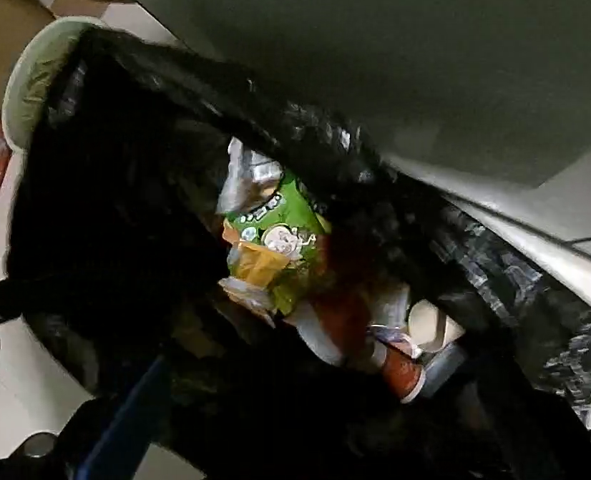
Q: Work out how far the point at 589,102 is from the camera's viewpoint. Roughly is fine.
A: About 16 centimeters.
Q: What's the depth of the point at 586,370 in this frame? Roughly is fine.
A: Looks like 18 centimeters.
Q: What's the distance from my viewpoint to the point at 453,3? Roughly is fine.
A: Roughly 14 centimeters from the viewpoint.
